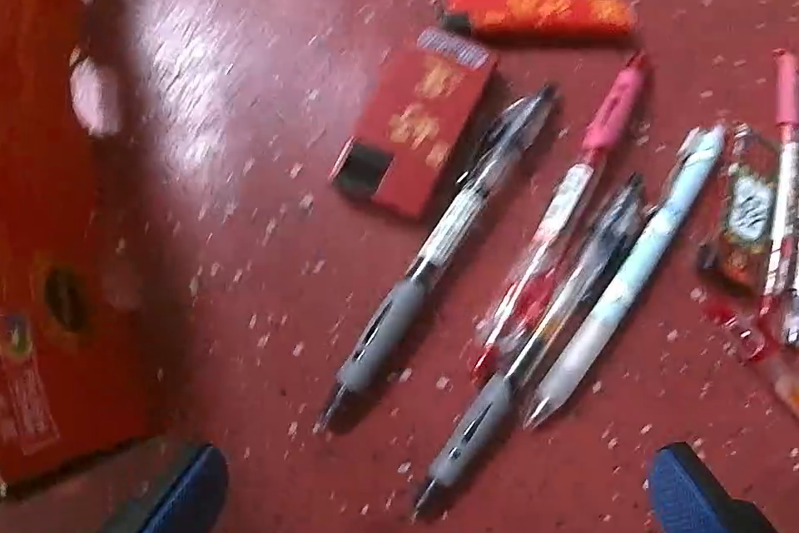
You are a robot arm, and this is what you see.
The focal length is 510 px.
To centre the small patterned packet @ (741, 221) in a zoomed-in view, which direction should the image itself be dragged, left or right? left
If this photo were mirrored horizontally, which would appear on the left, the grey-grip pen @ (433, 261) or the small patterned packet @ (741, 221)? the small patterned packet
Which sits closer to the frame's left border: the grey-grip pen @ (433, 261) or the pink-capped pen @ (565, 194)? the grey-grip pen
